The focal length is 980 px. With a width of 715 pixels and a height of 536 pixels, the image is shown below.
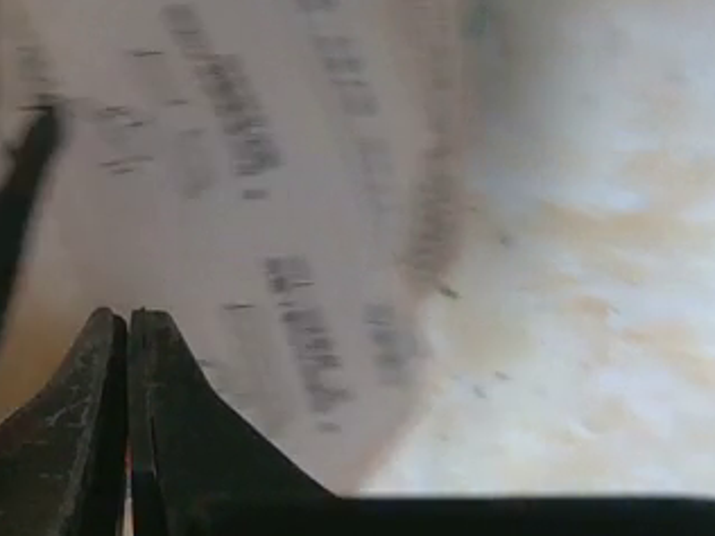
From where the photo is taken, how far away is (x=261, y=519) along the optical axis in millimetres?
35

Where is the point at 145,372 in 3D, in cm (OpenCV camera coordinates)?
(-2.5, 1.2, 11.2)

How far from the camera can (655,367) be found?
25.0cm

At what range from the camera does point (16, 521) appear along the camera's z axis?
7.0 centimetres

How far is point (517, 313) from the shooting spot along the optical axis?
9.97 inches

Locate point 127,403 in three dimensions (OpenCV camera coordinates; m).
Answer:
(-0.025, 0.015, 0.104)

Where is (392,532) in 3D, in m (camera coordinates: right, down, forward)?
(0.001, 0.009, 0.035)

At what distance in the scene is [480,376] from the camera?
10.38 inches

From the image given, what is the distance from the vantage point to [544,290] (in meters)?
0.25

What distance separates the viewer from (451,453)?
27.6 centimetres

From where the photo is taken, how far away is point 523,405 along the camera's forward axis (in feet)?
0.87

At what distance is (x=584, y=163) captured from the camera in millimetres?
233
